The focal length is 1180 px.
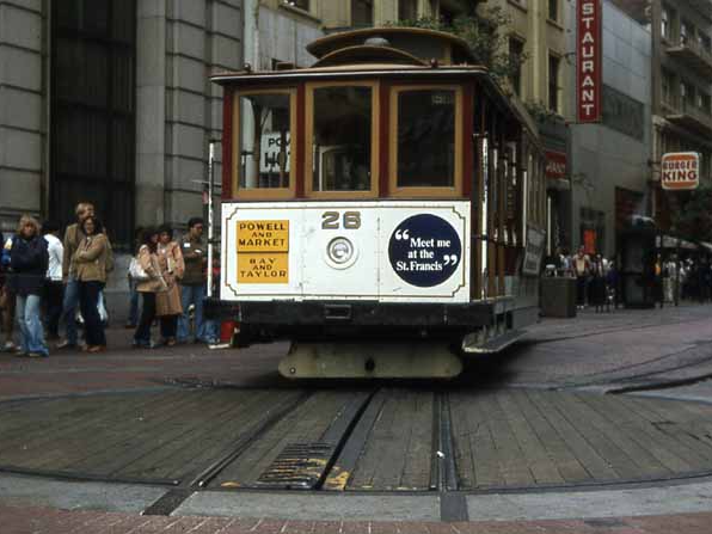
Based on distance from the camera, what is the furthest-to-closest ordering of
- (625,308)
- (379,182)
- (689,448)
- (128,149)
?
(625,308) → (128,149) → (379,182) → (689,448)

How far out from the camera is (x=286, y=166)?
10470 mm

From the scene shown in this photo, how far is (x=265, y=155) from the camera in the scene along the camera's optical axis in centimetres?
1057

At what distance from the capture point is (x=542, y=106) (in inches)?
1341

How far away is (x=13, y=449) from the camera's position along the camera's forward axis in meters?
7.15

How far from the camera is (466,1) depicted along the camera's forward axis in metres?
35.1

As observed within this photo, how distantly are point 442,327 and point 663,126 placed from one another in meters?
46.3

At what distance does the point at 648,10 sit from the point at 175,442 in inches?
1931

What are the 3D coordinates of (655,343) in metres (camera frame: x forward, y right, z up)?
(16.84, 4.29, -1.09)

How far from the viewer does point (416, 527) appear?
5220 millimetres

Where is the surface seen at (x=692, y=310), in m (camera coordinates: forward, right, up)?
(34.31, 9.82, -1.26)

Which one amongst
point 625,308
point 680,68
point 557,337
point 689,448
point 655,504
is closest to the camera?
point 655,504

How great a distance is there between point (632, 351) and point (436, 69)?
6345mm

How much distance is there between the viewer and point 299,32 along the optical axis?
2746 cm

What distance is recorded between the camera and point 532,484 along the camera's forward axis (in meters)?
6.18

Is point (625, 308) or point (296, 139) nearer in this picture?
point (296, 139)

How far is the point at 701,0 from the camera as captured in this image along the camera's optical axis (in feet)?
190

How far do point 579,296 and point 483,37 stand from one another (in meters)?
9.43

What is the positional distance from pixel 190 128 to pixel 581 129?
78.1 feet

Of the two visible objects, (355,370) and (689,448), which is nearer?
(689,448)

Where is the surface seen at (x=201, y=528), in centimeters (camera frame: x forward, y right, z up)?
(515, -67, -114)

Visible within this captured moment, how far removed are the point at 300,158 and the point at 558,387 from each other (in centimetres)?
314

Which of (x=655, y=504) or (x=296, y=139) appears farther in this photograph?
(x=296, y=139)
